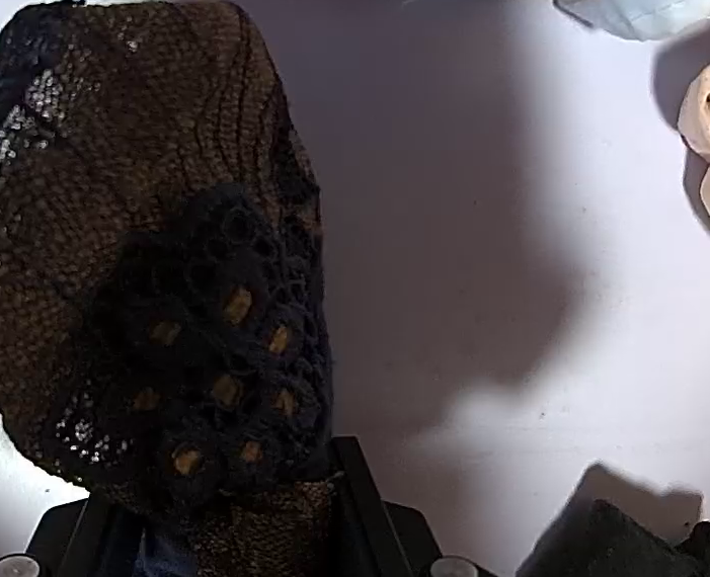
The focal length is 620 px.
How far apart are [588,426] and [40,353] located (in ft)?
0.482

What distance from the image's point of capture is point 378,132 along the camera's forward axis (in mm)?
136

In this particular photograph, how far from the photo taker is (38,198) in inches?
2.40

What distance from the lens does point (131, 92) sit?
0.068 m

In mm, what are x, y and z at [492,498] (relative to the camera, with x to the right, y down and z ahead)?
(38, 55, 157)

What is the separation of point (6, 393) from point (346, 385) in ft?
0.284

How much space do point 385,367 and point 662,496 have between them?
115mm

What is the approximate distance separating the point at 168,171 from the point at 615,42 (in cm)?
13.8

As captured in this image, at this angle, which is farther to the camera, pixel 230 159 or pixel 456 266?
pixel 456 266

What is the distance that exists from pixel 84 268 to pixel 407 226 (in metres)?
0.087

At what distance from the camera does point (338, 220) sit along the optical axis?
135mm

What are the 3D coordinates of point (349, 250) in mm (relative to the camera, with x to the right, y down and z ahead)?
(-1, -8, 137)

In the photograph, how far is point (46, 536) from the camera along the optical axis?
7.6cm

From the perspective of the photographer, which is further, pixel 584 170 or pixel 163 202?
pixel 584 170

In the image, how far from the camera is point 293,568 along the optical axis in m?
0.086

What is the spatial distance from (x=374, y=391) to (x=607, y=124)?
0.094m

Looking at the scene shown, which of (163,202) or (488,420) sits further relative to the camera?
(488,420)

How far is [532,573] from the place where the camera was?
0.544 ft

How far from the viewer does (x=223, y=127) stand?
0.077 metres

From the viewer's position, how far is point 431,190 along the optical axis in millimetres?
141

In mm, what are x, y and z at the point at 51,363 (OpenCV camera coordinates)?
(-35, 9, 65)
